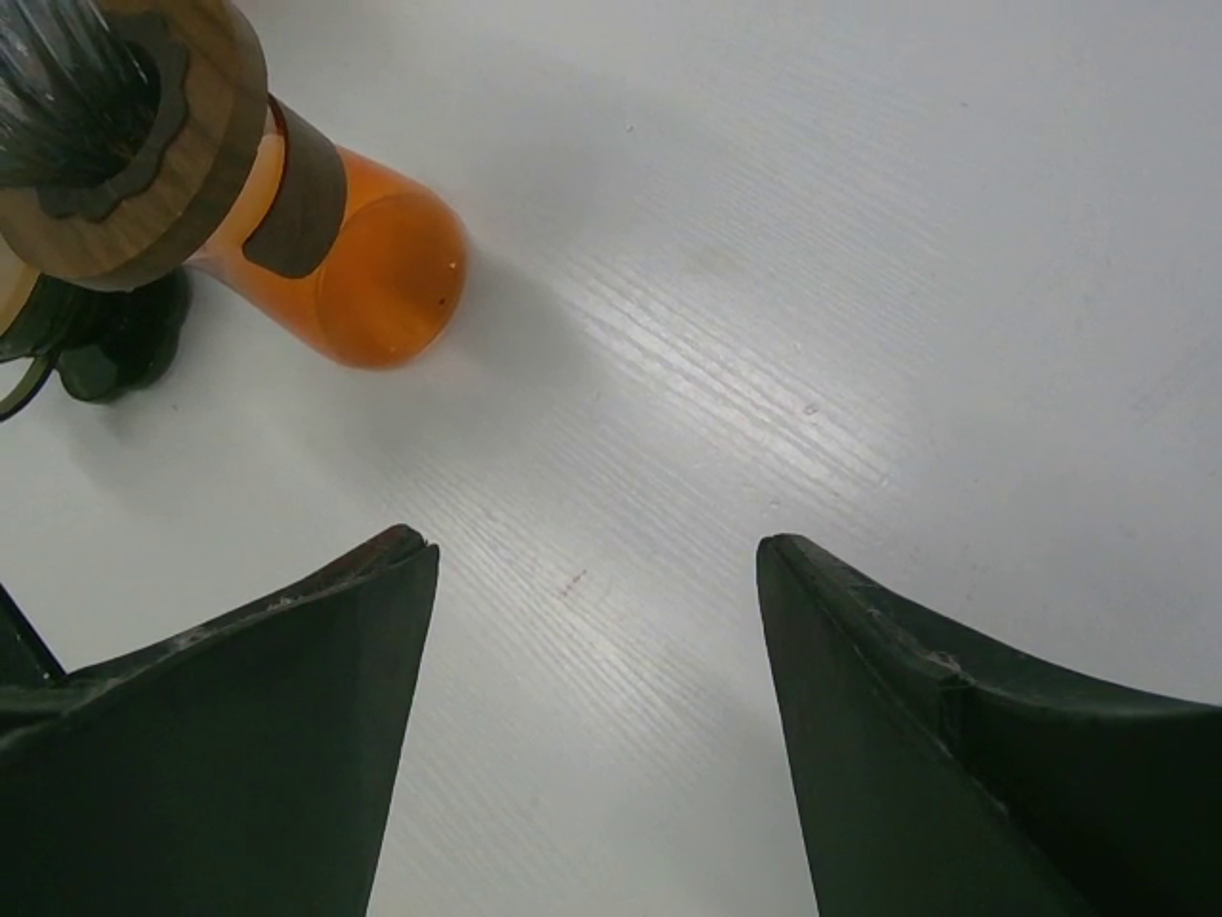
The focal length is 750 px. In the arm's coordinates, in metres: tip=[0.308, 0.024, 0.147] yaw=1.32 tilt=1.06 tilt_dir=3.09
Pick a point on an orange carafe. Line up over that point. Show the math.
Orange carafe: at (384, 291)
Going straight down, the gripper lands at: (722, 558)
Error right in the image ≈ -0.126 m
Error up in the image ≈ 0.105 m
Image right, in the arm's axes = (cos(yaw), sin(yaw)) = (cos(1.32), sin(1.32)) = (0.248, 0.969)
Image up, in the arm's axes = (-sin(yaw), cos(yaw)) = (-0.969, 0.248)
Move = error right × image right + error up × image up = -0.126 × (0.248, 0.969) + 0.105 × (-0.969, 0.248) = (-0.133, -0.096) m
New position = tip + move = (0.308, 0.024) + (-0.133, -0.096) = (0.175, -0.072) m
Distance to move = √((-0.133)² + (-0.096)²) = 0.164 m
Lined up already (within 0.02 m)? 0.164 ≥ 0.02, so no
